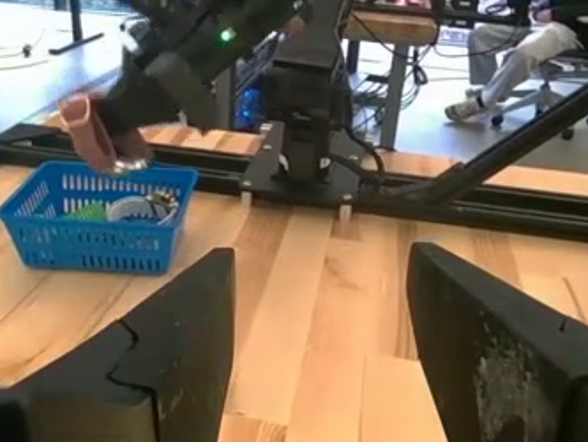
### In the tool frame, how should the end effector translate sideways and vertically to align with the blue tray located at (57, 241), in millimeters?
195 mm to the left and 167 mm down.

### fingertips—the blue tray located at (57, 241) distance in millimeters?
421 mm.

